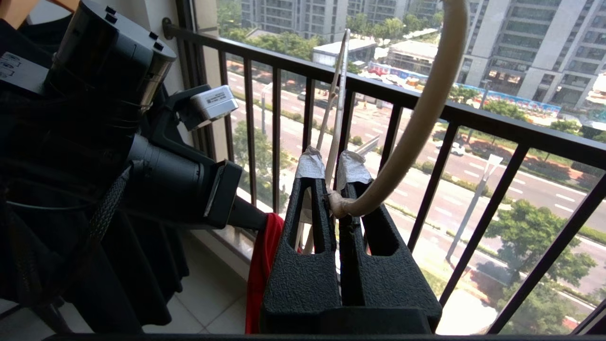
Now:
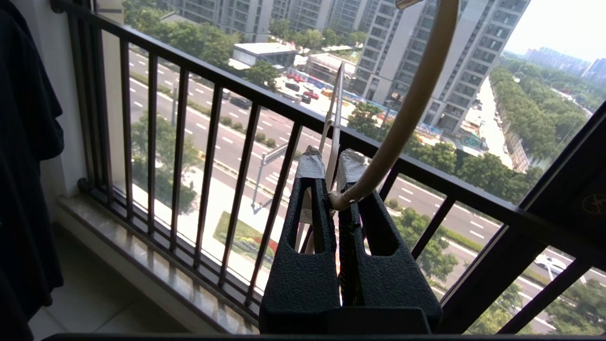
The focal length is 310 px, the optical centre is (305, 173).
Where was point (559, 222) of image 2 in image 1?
out of view
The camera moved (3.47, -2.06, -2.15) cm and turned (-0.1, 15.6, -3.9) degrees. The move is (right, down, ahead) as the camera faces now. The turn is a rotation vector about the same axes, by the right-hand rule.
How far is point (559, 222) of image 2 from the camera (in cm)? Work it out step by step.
In image 1: out of view, so can't triangulate
Estimated depth ≈ 49.4 cm
